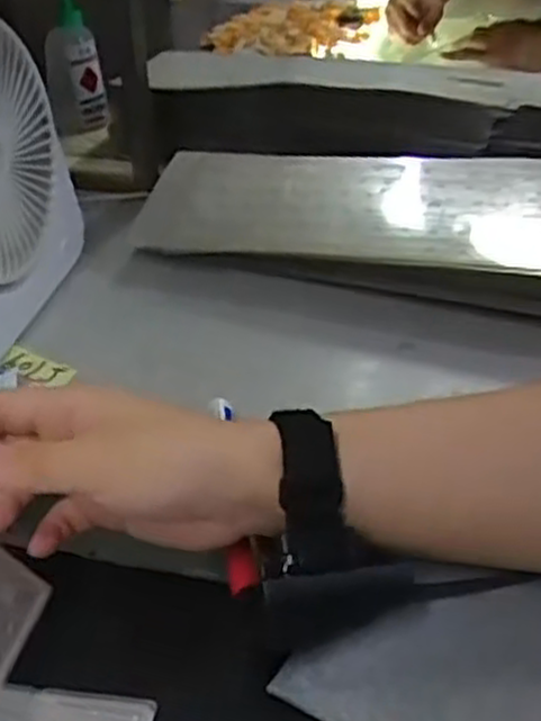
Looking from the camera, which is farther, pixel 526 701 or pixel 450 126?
pixel 450 126

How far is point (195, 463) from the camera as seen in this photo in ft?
1.19

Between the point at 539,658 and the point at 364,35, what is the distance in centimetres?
108.6

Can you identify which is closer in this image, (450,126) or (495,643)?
(495,643)

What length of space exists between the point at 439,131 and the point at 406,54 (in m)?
0.56

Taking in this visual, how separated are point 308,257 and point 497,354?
0.14m

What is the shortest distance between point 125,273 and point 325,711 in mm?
404

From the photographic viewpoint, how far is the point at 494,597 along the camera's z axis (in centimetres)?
39.7

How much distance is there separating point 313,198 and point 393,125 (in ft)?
0.54

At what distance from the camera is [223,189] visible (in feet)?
2.24

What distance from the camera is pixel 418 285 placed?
592mm

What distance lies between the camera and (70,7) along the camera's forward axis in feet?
2.80

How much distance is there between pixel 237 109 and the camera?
31.81 inches

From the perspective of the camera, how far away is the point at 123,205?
74.3 centimetres

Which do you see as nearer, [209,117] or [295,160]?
[295,160]

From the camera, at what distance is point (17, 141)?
563 mm

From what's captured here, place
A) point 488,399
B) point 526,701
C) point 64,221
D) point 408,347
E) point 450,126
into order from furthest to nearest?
1. point 450,126
2. point 64,221
3. point 408,347
4. point 488,399
5. point 526,701

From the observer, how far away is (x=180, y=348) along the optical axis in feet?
2.02

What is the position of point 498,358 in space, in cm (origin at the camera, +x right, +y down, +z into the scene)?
(14.6, -0.1, 56.4)

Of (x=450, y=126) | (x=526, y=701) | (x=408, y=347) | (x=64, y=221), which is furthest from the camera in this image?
(x=450, y=126)

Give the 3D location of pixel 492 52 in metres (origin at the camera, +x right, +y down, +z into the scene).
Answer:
(0.284, -0.397, 1.141)

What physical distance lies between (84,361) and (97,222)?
0.507ft

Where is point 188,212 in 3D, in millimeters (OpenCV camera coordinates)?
(-64, -115, 662)
